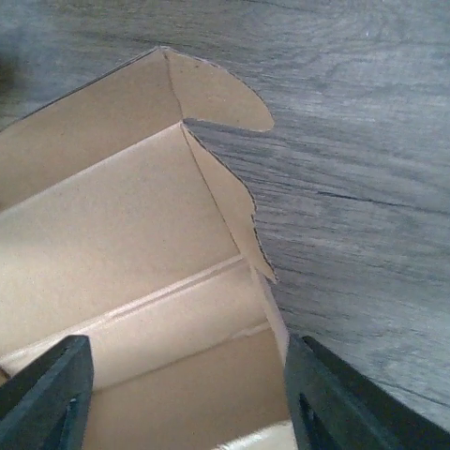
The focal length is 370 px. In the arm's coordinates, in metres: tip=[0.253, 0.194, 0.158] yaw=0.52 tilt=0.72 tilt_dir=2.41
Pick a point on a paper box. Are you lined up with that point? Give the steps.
Paper box: pixel (119, 239)
Where the gripper would land if it went straight down: (250, 333)
Error right in the image ~ -0.057 m
Error up in the image ~ 0.049 m
Image right, in the arm's axes = (cos(yaw), sin(yaw)) = (cos(0.52), sin(0.52)) = (0.868, 0.497)
Image up, in the arm's axes = (-sin(yaw), cos(yaw)) = (-0.497, 0.868)
Move = error right * image right + error up * image up = -0.057 * (0.868, 0.497) + 0.049 * (-0.497, 0.868) = (-0.074, 0.014) m
Target = tip + move = (0.253, 0.194) + (-0.074, 0.014) = (0.179, 0.208) m
Length of the move = sqrt((-0.074)**2 + 0.014**2) = 0.075 m
Lined up (within 0.02 m)? 0.075 >= 0.02, so no
